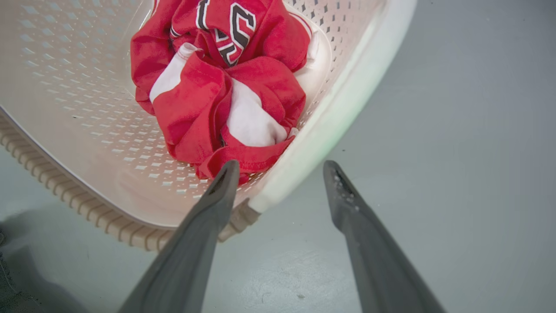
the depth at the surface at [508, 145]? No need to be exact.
As far as I can tell, the surface at [508, 145] is 10 inches from the camera.
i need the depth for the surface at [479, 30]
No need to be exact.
Seen from the camera, the surface at [479, 30] lies at a depth of 11 inches.
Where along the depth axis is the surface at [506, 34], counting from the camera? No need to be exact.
The depth of the surface at [506, 34] is 10 inches.
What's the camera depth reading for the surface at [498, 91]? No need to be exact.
The camera is separated from the surface at [498, 91] by 11 inches.
